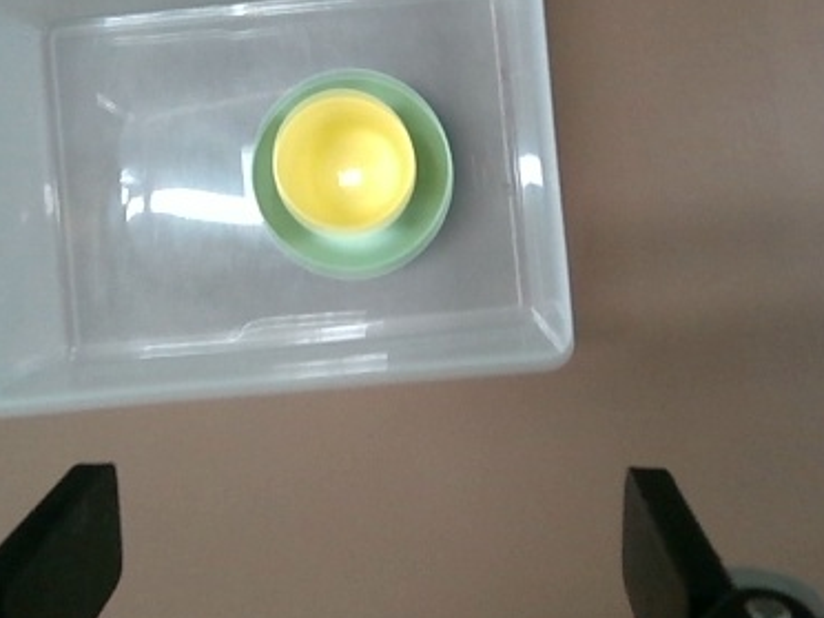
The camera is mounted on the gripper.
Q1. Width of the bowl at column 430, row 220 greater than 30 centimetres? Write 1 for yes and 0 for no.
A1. 0

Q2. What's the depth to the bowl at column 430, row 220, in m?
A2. About 0.519 metres.

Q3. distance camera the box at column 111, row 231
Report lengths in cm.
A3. That's 55.4 centimetres.

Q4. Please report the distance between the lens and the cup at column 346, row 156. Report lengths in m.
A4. I'd say 0.516 metres.

